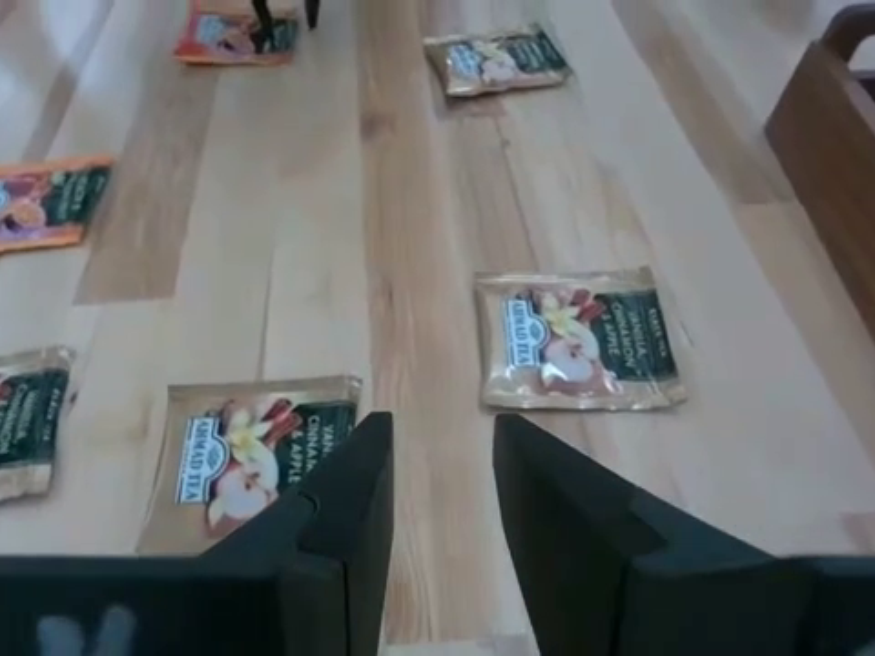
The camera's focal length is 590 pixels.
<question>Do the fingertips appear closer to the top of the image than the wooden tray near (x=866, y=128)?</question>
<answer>No.</answer>
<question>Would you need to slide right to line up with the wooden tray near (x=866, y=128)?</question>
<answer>Yes.</answer>
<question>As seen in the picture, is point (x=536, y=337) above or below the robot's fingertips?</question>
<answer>In the picture, point (x=536, y=337) is above the robot's fingertips.</answer>
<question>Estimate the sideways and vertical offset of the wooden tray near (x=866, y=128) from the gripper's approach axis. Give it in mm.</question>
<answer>The gripper should go 186 mm to the right and 49 mm up.</answer>
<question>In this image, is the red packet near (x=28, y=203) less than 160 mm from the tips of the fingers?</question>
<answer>No.</answer>
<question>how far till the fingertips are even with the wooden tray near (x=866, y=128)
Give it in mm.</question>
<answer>Estimated 160 mm.</answer>
